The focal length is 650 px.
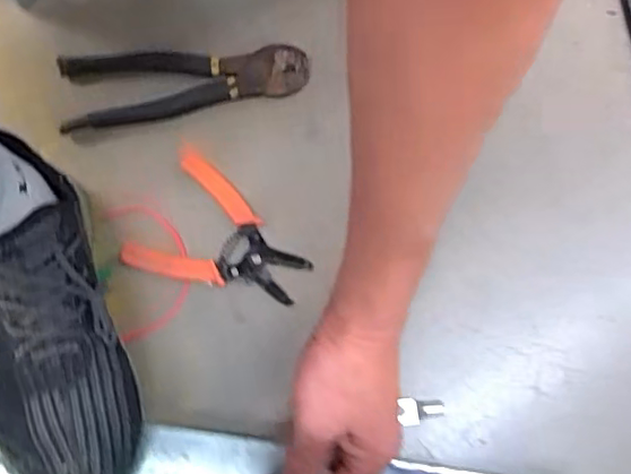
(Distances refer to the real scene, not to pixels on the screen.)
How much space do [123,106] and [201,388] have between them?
0.852 ft

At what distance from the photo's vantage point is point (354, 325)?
1.184 ft

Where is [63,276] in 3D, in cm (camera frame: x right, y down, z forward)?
(-17.3, 2.7, 44.1)

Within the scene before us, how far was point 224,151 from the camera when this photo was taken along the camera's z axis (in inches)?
22.85

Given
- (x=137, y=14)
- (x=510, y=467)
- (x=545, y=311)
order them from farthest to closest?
(x=137, y=14) → (x=545, y=311) → (x=510, y=467)

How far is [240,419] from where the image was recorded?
0.517 meters

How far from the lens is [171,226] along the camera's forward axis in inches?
21.90

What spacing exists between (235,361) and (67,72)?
304 mm

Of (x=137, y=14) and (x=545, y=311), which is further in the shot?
(x=137, y=14)

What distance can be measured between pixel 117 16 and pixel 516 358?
1.574 ft

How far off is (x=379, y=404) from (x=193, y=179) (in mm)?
285

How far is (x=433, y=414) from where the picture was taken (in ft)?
1.704

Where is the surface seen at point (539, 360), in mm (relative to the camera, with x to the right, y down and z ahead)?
(188, 104, 552)

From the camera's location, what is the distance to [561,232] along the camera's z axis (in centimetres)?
58.1

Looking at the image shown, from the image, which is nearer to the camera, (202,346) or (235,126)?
(202,346)

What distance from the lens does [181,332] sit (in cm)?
53.7

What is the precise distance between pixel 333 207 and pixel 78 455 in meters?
0.282

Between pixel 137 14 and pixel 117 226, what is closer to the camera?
pixel 117 226

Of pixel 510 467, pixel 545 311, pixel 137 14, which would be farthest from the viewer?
pixel 137 14

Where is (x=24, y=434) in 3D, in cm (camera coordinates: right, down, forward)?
(-19.8, 13.4, 43.0)

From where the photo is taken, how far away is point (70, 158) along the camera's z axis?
0.565 m

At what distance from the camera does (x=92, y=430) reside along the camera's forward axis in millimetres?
432

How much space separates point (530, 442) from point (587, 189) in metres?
0.228
